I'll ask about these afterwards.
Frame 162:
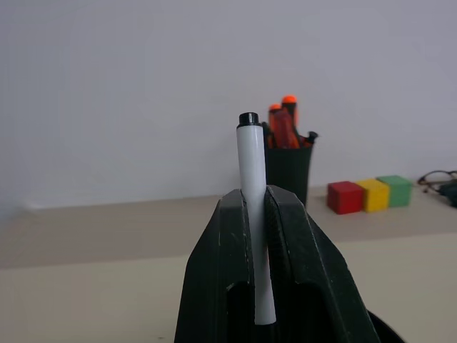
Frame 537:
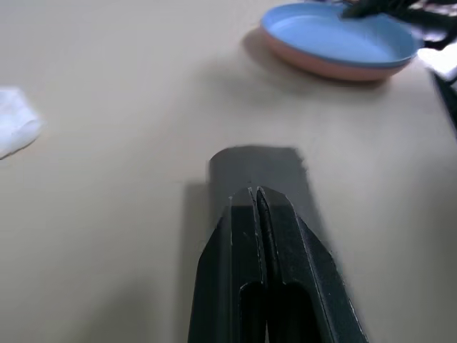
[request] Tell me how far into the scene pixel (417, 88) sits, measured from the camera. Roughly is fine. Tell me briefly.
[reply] Looking through the camera, pixel (417, 88) is about 31 centimeters away.
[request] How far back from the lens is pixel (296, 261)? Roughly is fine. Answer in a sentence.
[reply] Relative to the camera, pixel (296, 261) sits at a depth of 6 centimeters.
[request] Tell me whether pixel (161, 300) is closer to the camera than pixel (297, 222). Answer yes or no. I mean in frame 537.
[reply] no
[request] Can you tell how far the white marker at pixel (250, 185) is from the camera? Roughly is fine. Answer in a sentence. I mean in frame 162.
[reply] The depth at the white marker at pixel (250, 185) is 9 centimeters.
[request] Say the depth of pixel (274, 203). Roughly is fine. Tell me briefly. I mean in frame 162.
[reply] The camera is separated from pixel (274, 203) by 8 centimeters.
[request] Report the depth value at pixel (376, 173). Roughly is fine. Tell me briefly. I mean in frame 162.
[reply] Pixel (376, 173) appears at a camera distance of 57 centimeters.
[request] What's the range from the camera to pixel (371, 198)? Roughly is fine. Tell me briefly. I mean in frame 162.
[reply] The z-distance from the camera to pixel (371, 198) is 46 centimeters.
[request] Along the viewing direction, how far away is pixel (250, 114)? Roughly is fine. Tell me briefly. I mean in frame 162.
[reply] From the lens, pixel (250, 114) is about 10 centimeters away.
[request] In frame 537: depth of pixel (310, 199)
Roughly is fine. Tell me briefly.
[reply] Along the camera's viewing axis, pixel (310, 199) is 17 centimeters out.
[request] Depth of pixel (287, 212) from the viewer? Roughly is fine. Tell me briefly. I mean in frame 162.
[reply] Pixel (287, 212) appears at a camera distance of 8 centimeters.
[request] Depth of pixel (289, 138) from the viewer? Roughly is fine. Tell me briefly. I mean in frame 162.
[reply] In camera coordinates, pixel (289, 138) has a depth of 41 centimeters.
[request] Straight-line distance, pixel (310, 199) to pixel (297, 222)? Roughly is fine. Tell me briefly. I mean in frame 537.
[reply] Pixel (310, 199) and pixel (297, 222) sit about 10 centimeters from each other.
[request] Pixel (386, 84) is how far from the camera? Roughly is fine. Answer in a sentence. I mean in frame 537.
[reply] Seen from the camera, pixel (386, 84) lies at a depth of 31 centimeters.
